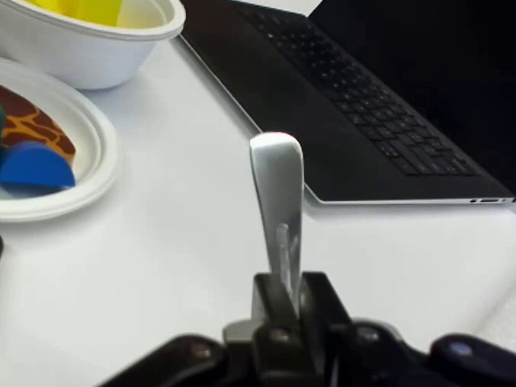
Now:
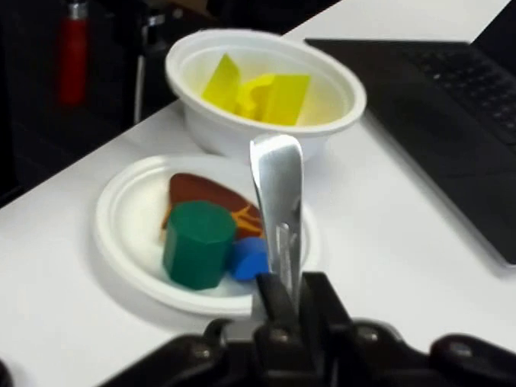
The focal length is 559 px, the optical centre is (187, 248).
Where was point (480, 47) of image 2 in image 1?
[314, 20]
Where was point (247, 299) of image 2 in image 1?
[10, 205]
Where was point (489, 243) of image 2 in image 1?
[304, 180]
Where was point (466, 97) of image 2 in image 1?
[295, 57]
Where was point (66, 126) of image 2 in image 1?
out of view
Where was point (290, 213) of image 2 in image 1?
moved
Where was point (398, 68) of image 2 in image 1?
[232, 22]
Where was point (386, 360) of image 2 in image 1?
on the gripper
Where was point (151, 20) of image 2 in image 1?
out of view
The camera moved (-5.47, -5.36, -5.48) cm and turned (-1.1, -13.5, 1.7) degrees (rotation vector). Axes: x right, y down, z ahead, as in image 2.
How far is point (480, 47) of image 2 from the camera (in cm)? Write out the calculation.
Match in image 1: (314, 20)
Lens distortion: small
Without the rotation = (314, 20) rotated by (1.1, 13.5, -1.7) degrees = (457, -19)
Disparity in y = -19 - 47 = -66 px
Pixels from centre = -19 - 248 = -267 px
Depth = (focal length * move down - pixels from centre * move ahead) / disparity = (559 * (-5.36) - (-267) * (-5.48)) / (-66) = (-2996.24 - 1463.16) / (-66) = -4459.4 / (-66) = 67.6 cm
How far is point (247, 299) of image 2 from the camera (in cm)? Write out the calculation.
Match in image 1: (10, 205)
Lens distortion: small
Without the rotation = (10, 205) rotated by (1.1, 13.5, -1.7) degrees = (146, 199)
Disparity in x = 146 - 247 = -101 px
Pixels from centre = 146 - 187 = -41 px
Depth = (focal length * move right - pixels from centre * move ahead) / disparity = (559 * (-5.47) - (-41) * (-5.48)) / (-101) = (-3057.73 - 224.68) / (-101) = -3282.41 / (-101) = 32.5 cm
